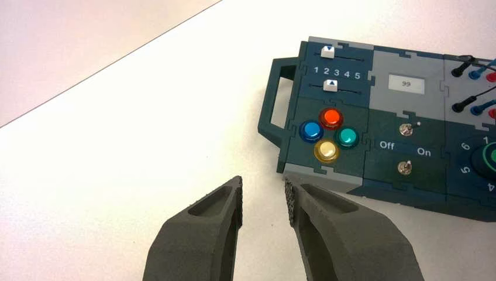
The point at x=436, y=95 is 88 mm above the table.
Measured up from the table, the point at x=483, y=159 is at 108 mm.
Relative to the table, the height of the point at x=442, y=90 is 88 mm.
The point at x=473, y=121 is 89 mm above the table.
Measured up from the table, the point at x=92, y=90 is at 0 mm.
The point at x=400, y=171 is 90 mm above the table.
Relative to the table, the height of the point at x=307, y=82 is 89 mm.
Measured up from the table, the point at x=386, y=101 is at 88 mm.
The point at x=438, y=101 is 88 mm above the table.
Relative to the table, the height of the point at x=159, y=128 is 0 mm.
